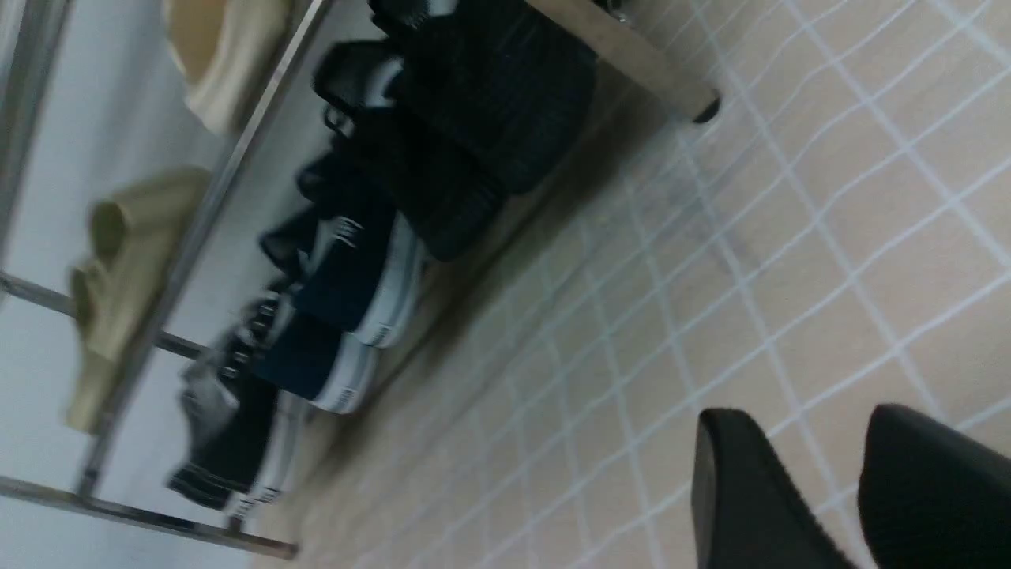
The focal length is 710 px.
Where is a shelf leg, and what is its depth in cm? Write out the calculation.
Pixel: (632, 54)
Endpoints: (613, 66), (639, 32)
Apparent span = √((639 − 613)² + (66 − 32)²) = 43 px
Physical span ≈ 2.3 cm
Distance = focal length × physical span ÷ apparent span = 710 × 2.3 ÷ 43 = 38.0 cm
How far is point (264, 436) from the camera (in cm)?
64.4
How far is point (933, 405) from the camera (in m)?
0.250
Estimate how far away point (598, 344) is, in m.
0.437
